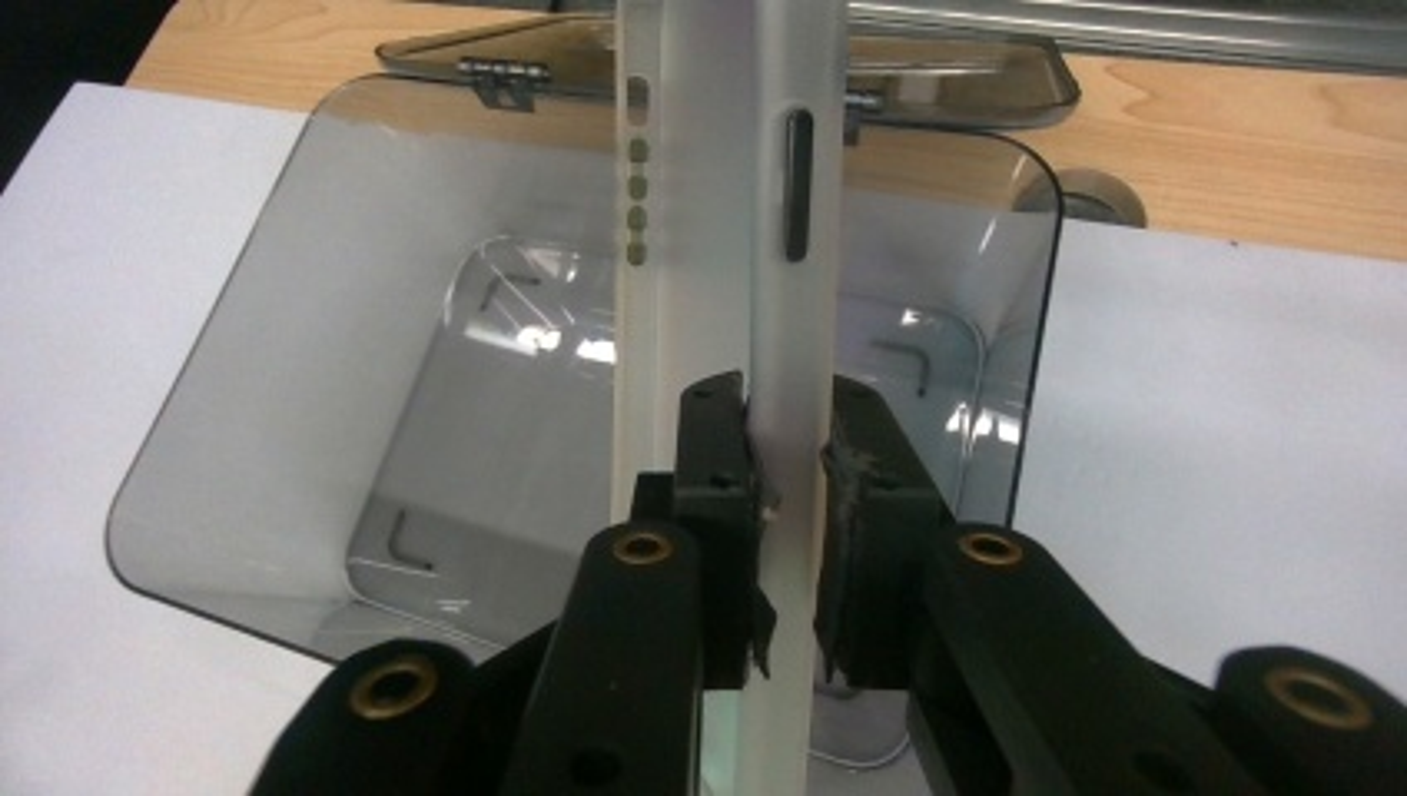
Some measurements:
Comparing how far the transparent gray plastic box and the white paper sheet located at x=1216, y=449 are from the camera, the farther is the transparent gray plastic box.
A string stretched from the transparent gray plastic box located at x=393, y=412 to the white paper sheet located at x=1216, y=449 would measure 30.8cm.
